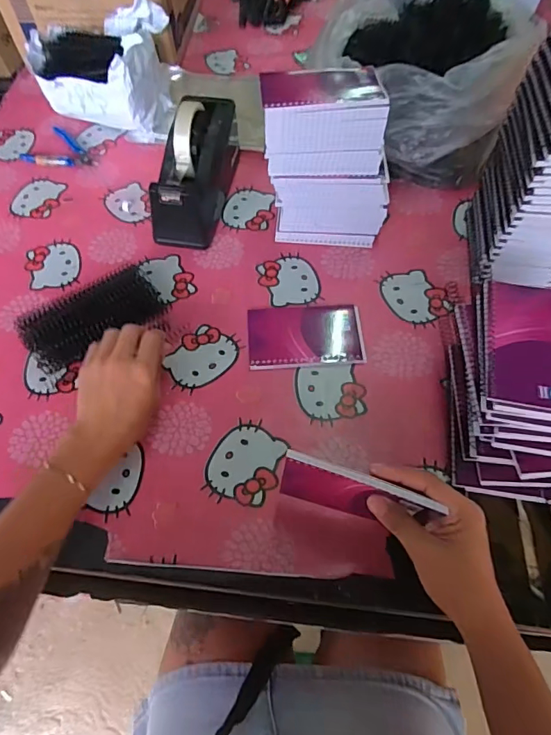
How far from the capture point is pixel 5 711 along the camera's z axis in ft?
3.628

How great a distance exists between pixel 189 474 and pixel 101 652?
99.5cm

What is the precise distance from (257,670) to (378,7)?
0.954 m

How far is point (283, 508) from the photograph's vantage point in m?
0.454

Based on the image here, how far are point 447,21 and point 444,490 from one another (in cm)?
62.6

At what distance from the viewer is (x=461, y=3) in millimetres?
652

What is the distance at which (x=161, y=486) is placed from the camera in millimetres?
466

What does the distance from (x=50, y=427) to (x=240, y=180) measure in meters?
0.443

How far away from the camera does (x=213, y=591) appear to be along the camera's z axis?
432 millimetres

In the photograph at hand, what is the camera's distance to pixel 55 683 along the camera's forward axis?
1.129 m

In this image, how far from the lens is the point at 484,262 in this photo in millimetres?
563

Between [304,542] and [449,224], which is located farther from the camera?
[449,224]

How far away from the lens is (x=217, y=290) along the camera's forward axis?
0.590 meters

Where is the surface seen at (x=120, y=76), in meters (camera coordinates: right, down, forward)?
(-0.223, -0.419, 0.657)

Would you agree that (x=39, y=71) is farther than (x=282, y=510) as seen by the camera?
Yes

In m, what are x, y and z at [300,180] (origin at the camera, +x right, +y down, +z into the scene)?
(0.030, -0.228, 0.564)

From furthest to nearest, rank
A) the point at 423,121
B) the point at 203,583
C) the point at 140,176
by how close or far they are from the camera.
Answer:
the point at 140,176
the point at 423,121
the point at 203,583

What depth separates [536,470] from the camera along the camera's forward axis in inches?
16.79

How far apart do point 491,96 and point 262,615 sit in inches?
26.21

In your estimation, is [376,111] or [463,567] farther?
[376,111]

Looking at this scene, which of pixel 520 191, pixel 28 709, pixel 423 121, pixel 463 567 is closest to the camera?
pixel 463 567

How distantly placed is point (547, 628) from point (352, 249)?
45.8 centimetres

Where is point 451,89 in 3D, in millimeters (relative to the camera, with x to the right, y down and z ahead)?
(211, -336, 566)
